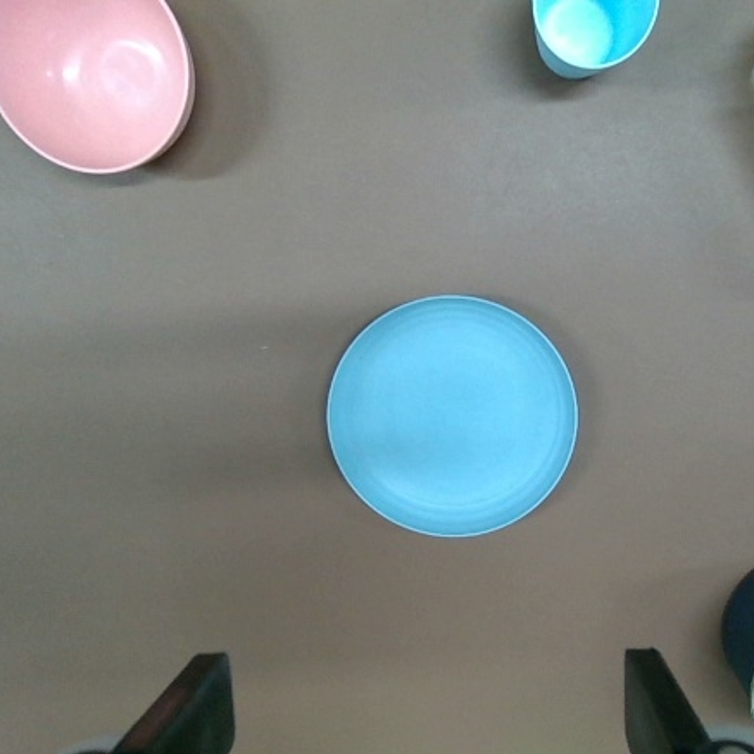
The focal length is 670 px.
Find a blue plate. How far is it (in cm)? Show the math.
Position in the image: (454, 406)
Endpoints: (328, 415), (577, 415)
Span in the image = 577 - 328 = 249 px
Actual span ≈ 20.2 cm
Distance from the camera = focal length × actual span / span in the image = 670 × 20.2 / 249 = 54.4 cm
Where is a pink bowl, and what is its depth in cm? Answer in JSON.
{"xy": [88, 78], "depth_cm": 47.9}
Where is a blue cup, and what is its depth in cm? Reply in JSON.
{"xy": [584, 35], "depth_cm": 47.3}
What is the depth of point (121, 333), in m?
0.540
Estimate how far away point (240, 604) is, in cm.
60.0
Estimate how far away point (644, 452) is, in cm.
56.4
